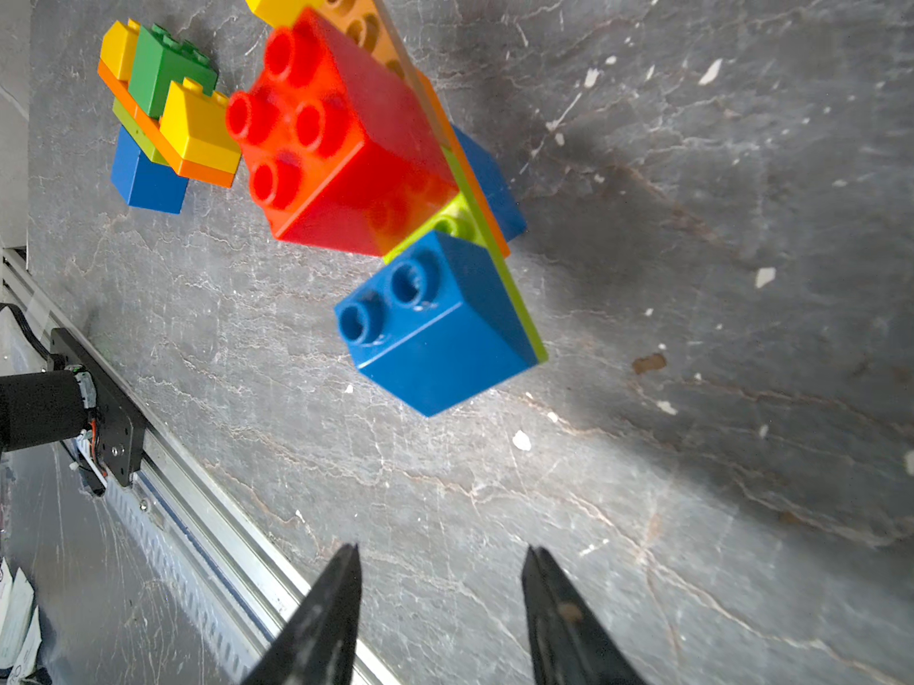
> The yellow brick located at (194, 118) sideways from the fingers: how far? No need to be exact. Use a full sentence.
The TCP must translate sideways to align with the yellow brick located at (194, 118), by 6 in left.
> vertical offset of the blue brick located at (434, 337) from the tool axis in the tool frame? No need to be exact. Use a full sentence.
The up/down move of the end effector in its own frame that lines it up with the blue brick located at (434, 337) is 2 in up.
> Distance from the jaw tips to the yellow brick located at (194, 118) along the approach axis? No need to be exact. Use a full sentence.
The forward offset of the yellow brick located at (194, 118) from the gripper's fingertips along the gripper's axis is 7 in.
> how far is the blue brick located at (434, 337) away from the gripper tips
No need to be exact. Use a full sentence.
Distance from the claw tips to the blue brick located at (434, 337) is estimated at 2 in.
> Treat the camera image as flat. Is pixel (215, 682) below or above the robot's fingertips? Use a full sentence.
In the camera image, pixel (215, 682) is below the robot's fingertips.
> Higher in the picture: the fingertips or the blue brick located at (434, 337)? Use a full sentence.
In the picture, the blue brick located at (434, 337) appears higher than the fingertips.
